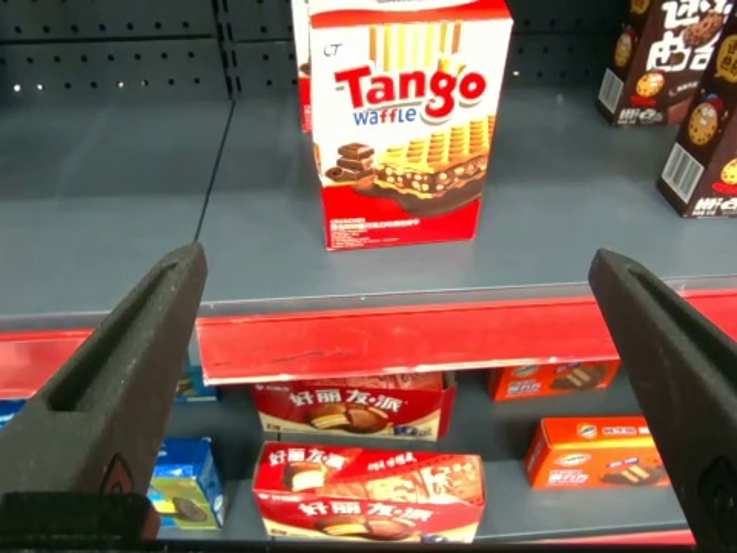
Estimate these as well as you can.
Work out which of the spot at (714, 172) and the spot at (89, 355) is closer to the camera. spot at (89, 355)
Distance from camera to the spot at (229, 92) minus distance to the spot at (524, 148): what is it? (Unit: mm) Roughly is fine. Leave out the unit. 65
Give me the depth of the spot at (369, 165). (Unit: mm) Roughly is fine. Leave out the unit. 279
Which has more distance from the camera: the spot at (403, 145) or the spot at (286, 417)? spot at (286, 417)
